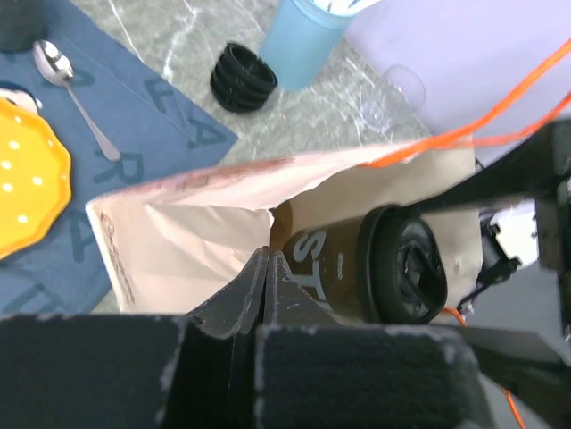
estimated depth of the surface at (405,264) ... 0.218 metres
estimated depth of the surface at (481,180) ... 0.174 metres
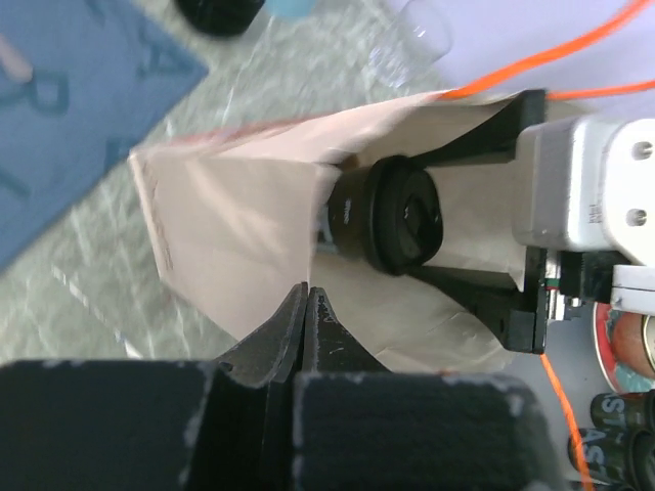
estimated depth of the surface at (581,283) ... 0.124 metres
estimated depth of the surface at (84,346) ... 0.320 metres
